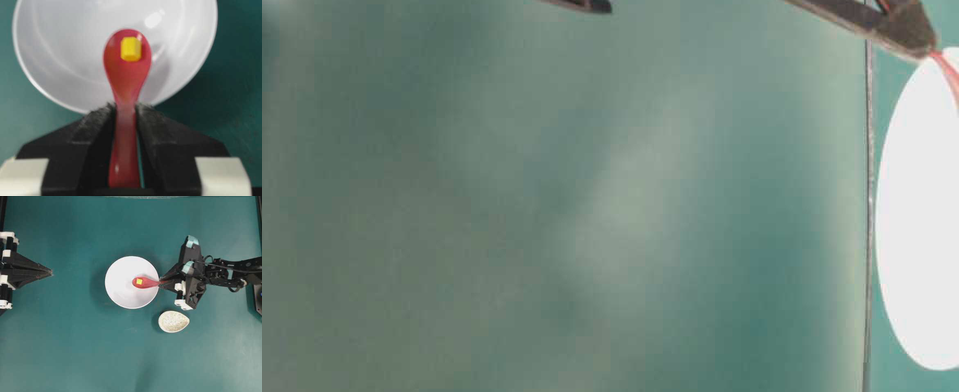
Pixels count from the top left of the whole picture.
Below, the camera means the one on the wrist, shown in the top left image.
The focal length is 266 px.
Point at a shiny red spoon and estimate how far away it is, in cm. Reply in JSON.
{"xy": [126, 78], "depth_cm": 17.5}
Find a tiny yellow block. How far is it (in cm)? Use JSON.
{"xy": [131, 49], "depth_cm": 18.1}
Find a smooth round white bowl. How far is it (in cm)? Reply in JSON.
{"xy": [62, 61], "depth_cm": 24.1}
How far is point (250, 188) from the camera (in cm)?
7.8
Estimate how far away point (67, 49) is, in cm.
24.7
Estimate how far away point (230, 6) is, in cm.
25.4
